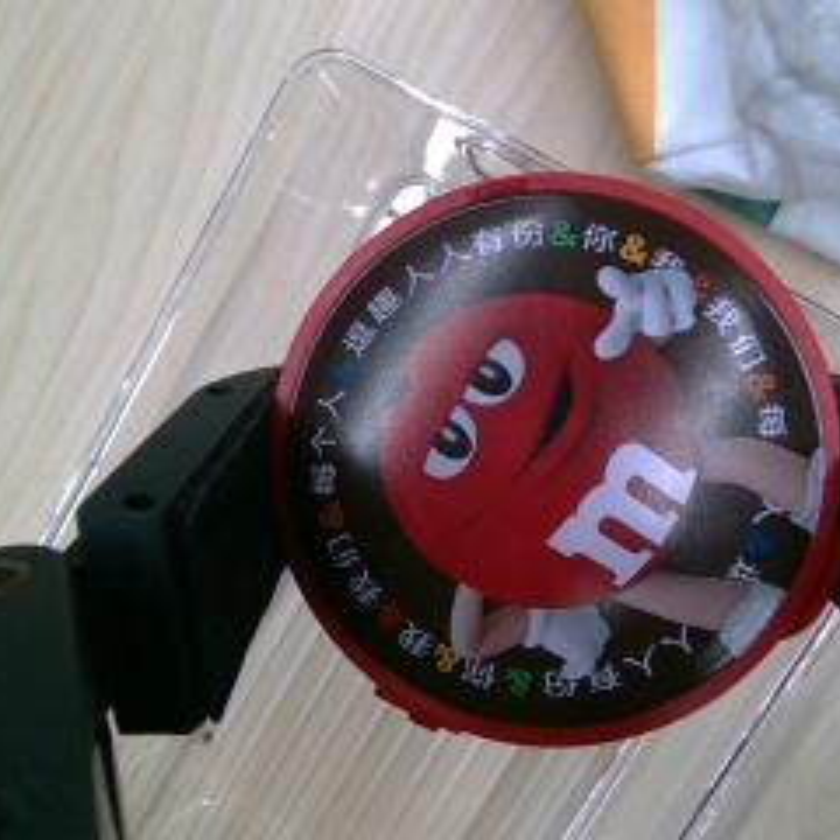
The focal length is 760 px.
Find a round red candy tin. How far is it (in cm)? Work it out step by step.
Location: (561, 442)
Opposite edges: (556, 176), (556, 743)
Span in pixels = 743 - 176 = 567 px
Actual span ≈ 5.8 cm
Depth = focal length · actual span / span in pixels = 760 · 5.8 / 567 = 7.8 cm
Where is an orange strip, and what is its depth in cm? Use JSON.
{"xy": [635, 68], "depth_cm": 18.4}
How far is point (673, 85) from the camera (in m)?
0.18
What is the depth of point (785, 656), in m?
0.22
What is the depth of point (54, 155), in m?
0.26
